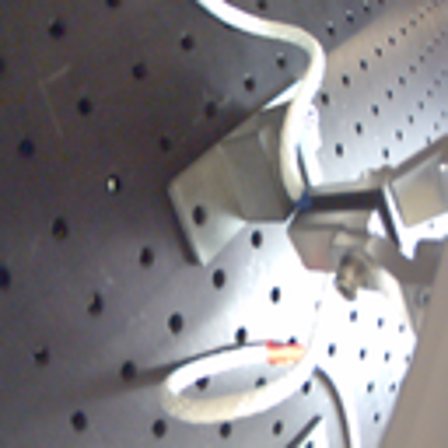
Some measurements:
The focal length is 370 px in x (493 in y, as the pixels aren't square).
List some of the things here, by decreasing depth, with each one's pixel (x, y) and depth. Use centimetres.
metal bracket: [236, 183]; 15.7 cm
white cable: [288, 152]; 13.6 cm
white cable: [194, 411]; 12.2 cm

